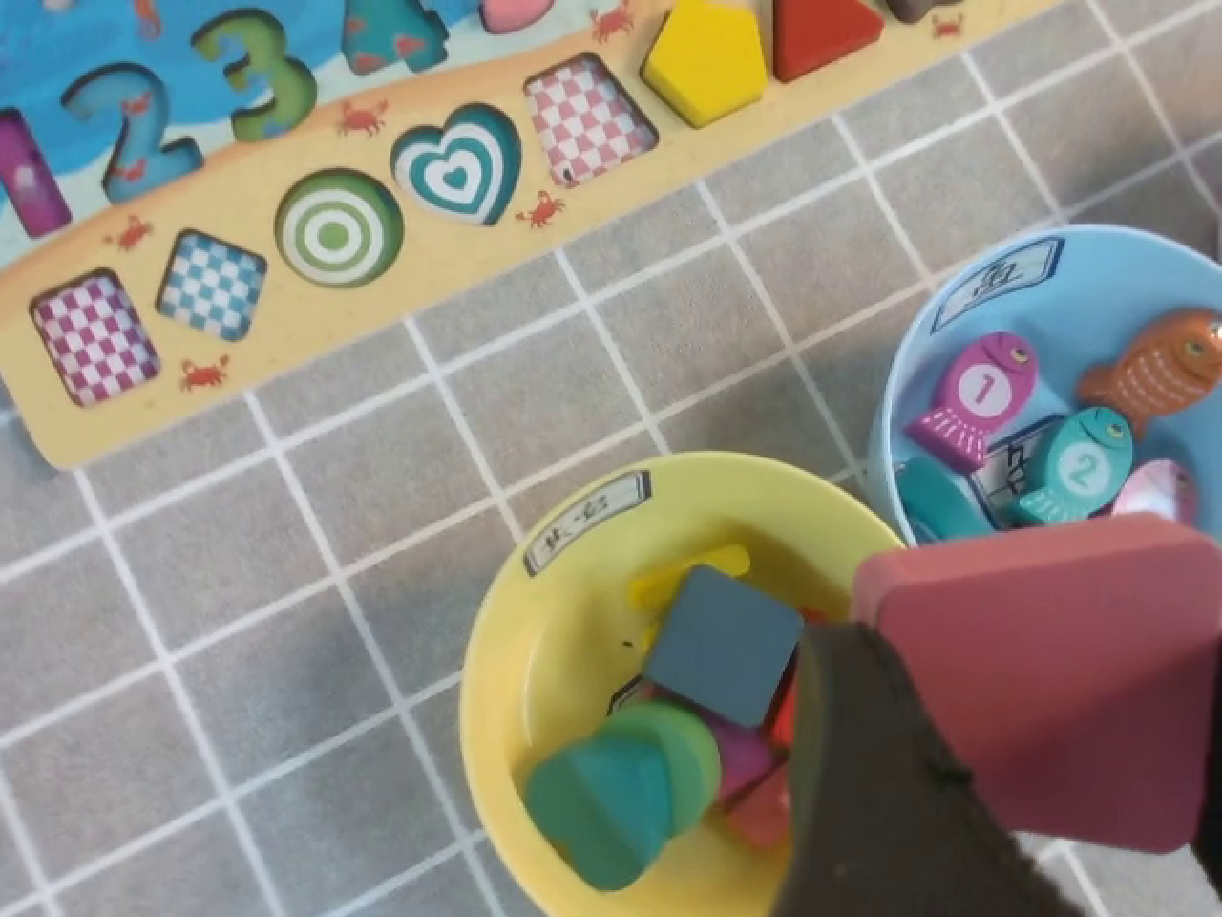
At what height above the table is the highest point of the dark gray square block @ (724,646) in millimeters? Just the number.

31

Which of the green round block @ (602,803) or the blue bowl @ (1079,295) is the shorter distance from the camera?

green round block

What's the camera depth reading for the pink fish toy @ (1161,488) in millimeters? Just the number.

325

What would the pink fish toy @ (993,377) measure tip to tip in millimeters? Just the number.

42

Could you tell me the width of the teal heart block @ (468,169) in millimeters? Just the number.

34

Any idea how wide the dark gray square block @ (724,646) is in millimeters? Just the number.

32

